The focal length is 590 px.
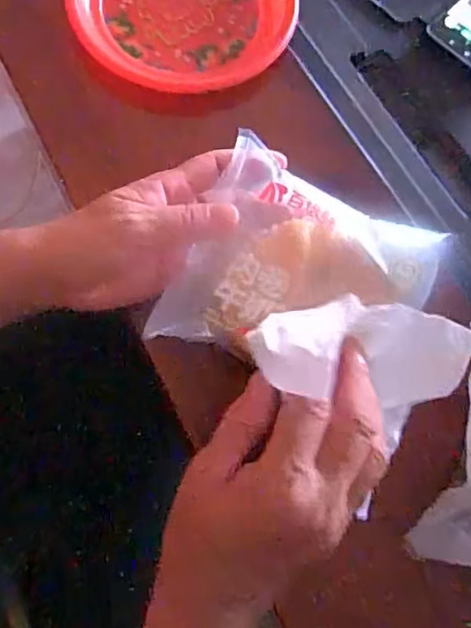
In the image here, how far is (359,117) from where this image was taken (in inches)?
17.39

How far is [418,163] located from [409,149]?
0.042 feet

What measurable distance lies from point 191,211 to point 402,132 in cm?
21.0

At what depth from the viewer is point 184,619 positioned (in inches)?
12.09

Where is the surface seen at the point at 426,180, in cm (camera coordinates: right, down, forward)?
(13.9, -10.3, 44.1)

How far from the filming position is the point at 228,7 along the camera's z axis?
1.433ft

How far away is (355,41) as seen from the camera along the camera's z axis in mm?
457

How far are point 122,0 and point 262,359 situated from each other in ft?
1.018

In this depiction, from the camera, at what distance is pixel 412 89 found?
454 millimetres

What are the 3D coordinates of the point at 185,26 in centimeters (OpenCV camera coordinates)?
(-3.8, -22.6, 42.9)

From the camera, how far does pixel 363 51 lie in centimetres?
45.6

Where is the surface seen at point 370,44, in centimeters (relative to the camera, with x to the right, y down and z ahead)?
(10.9, -22.1, 46.1)

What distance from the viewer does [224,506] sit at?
12.22 inches

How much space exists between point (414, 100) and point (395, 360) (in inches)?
8.74

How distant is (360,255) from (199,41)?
8.68 inches

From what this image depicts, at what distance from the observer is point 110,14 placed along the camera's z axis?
16.32 inches

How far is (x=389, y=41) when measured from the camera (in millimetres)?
463
